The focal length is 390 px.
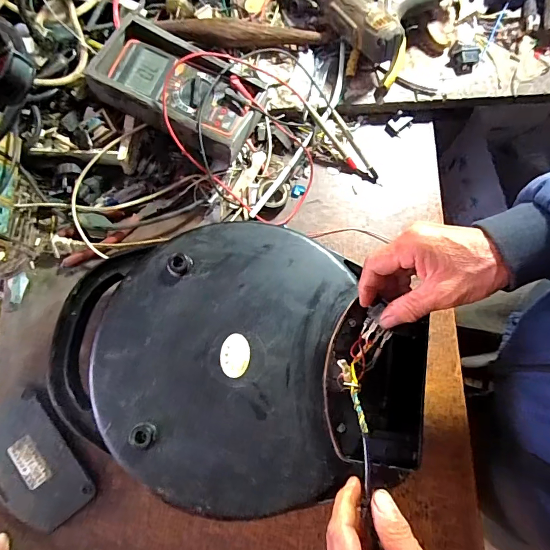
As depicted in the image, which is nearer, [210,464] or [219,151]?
[210,464]

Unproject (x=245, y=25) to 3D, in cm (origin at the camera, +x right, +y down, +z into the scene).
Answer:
(-4.1, -34.9, 56.3)

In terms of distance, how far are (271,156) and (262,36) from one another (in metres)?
0.166

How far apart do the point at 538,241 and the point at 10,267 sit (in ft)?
1.976

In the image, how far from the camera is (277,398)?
39.5 centimetres

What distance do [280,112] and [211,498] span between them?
0.495 m

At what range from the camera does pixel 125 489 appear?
1.512 ft

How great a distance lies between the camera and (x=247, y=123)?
0.498 meters

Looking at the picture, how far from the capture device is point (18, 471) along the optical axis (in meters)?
0.463

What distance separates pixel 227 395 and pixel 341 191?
0.328 meters

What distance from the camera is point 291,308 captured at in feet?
1.372

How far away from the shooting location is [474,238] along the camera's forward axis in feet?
1.053

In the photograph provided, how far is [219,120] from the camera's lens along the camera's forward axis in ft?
1.673

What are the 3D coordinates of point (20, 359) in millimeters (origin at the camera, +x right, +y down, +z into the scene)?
(-326, 108, 499)

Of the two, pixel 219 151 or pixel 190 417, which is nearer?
pixel 190 417

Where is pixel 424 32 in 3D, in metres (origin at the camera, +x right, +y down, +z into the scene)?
(0.215, -0.347, 0.578)

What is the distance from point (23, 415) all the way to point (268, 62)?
0.578 meters

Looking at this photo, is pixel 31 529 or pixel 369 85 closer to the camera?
pixel 31 529

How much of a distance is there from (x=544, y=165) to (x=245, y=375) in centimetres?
136.3

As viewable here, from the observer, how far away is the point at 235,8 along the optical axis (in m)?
0.613

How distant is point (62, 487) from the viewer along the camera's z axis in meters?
0.457

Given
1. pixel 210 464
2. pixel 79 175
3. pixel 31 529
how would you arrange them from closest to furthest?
pixel 210 464 → pixel 31 529 → pixel 79 175

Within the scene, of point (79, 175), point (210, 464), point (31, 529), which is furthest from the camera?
point (79, 175)
